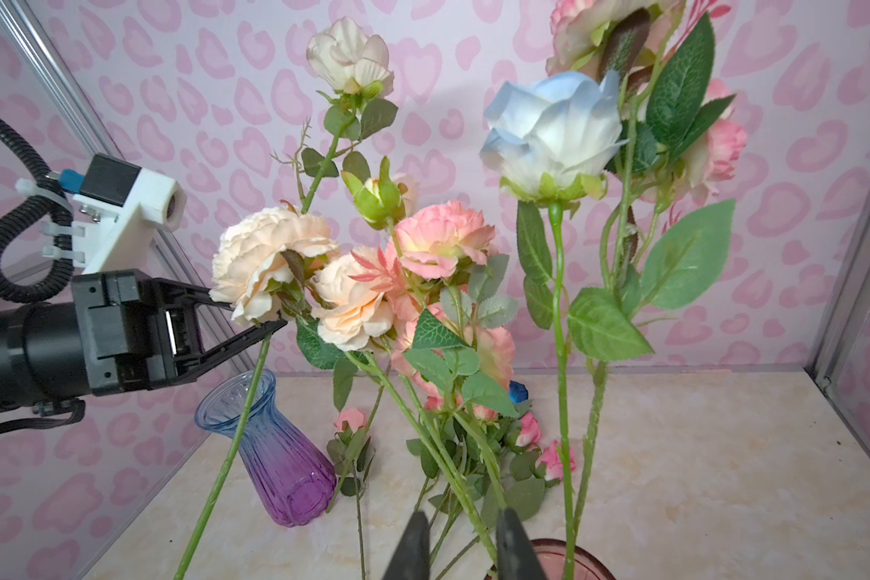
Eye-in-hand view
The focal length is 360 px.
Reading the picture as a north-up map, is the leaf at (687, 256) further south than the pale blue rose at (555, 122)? yes
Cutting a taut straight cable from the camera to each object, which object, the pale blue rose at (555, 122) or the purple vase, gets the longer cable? the purple vase
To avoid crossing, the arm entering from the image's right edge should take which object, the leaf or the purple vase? the leaf
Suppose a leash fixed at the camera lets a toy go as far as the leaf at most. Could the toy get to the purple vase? no
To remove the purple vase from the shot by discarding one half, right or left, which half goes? left
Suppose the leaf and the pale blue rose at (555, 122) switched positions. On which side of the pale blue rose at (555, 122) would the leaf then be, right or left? left
